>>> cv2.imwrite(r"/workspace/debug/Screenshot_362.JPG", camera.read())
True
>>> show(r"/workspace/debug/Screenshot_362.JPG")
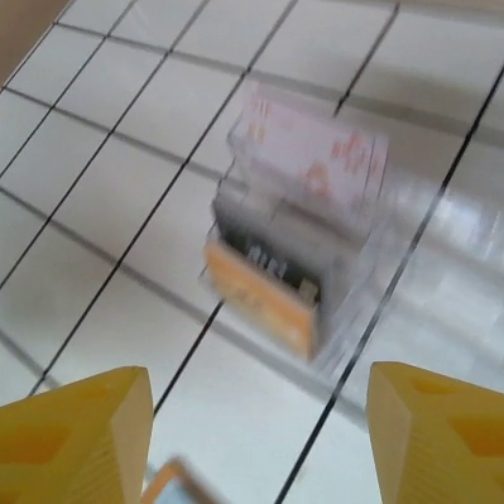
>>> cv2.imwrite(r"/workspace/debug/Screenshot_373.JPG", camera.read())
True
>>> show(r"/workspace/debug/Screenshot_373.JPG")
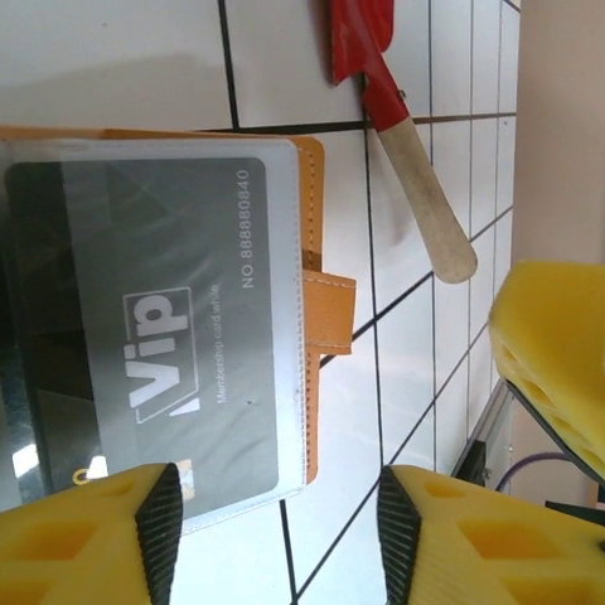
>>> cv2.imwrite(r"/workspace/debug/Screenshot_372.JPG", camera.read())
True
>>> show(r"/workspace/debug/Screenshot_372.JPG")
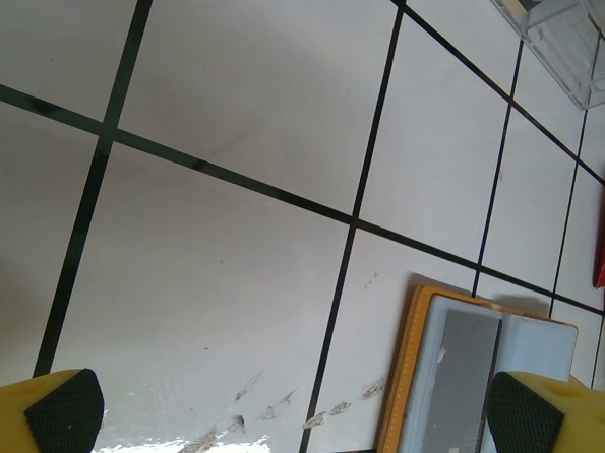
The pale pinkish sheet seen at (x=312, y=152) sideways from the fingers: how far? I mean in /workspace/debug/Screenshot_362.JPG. Close to 3.1 centimeters to the right.
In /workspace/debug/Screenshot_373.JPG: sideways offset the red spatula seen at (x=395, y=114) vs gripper Roughly 5.4 centimeters to the right.
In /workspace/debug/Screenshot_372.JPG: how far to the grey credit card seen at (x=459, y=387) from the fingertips The gap is 14.6 centimeters.
